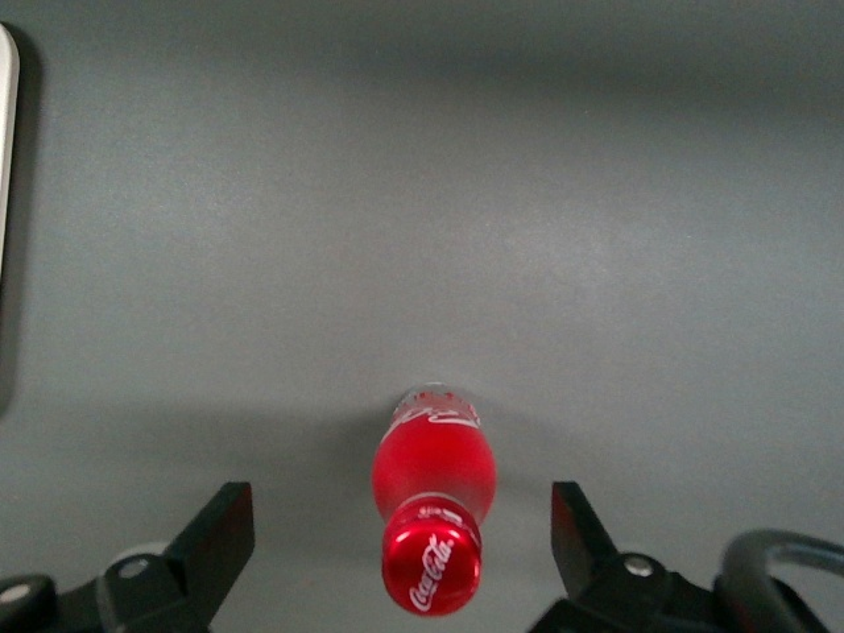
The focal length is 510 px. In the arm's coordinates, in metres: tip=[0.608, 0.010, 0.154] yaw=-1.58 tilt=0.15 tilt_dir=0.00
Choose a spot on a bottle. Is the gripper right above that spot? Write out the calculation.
Bottle: pixel (434, 462)
Spot straight below the gripper: (396, 491)
Gap right in the picture ≈ 0.011 m
Gap up in the picture ≈ 0.004 m
Picture right, in the arm's axes = (cos(yaw), sin(yaw)) = (cos(-1.58), sin(-1.58)) = (-0.009, -1.000)
Picture up, in the arm's axes = (-sin(yaw), cos(yaw)) = (1.000, -0.009)
Move = gap right · picture right + gap up · picture up = 0.011 · (-0.009, -1.000) + 0.004 · (1.000, -0.009) = (0.004, -0.011) m
New position = tip + move = (0.608, 0.010) + (0.004, -0.011) = (0.612, -0.001) m
Distance to move = √(0.004² + (-0.011)²) = 0.012 m
Lined up (within 0.02 m)? 0.012 < 0.02, so yes
